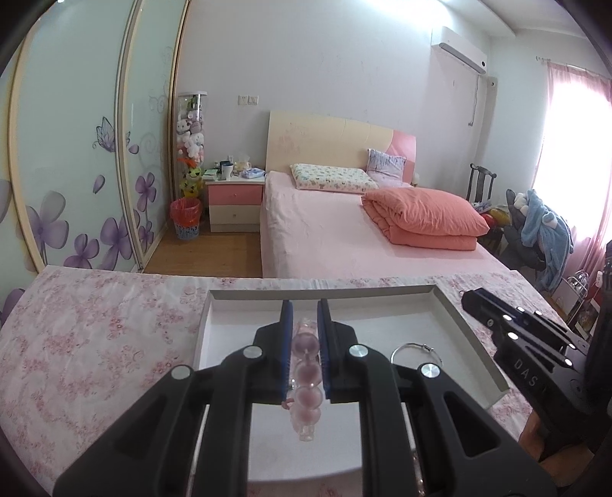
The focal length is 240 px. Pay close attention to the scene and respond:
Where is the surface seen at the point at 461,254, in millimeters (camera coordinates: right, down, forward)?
(934, 26, 1181)

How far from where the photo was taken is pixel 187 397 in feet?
0.18

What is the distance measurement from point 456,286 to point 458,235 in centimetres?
99.2

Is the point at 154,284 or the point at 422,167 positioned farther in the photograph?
the point at 422,167

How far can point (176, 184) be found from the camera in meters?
1.89

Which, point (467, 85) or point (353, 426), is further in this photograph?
point (467, 85)

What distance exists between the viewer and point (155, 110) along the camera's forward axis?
127.3 centimetres

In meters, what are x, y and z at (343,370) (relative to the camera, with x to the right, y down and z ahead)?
(0.013, 0.042, 0.073)

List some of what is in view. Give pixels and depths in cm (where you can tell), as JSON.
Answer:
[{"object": "pink nightstand", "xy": [233, 204], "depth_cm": 181.4}, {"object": "folded orange quilt", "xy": [424, 218], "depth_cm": 109.1}, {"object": "shallow white tray", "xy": [451, 317], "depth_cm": 28.6}, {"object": "pink bead bracelet", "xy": [306, 374]}, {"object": "cuff", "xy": [415, 352], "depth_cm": 25.3}, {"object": "bed", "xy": [344, 236], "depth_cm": 117.6}]

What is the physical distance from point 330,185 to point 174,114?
1503 mm

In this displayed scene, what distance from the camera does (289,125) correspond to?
72.22 inches

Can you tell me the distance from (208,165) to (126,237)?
3.483 ft

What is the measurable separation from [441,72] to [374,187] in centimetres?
179.9

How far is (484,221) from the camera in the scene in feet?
3.78

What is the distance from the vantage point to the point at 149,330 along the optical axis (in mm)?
229

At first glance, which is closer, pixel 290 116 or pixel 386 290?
pixel 386 290

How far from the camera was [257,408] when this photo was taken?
0.18 m

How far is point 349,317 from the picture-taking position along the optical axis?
29.6 cm
